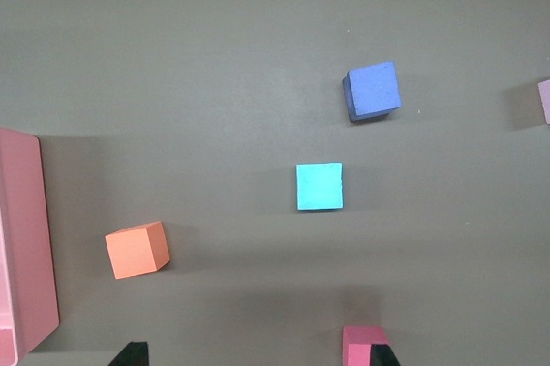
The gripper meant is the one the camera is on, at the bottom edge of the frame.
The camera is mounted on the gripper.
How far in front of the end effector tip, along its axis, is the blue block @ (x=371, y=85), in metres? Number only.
0.331

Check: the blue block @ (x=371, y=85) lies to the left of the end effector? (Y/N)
N

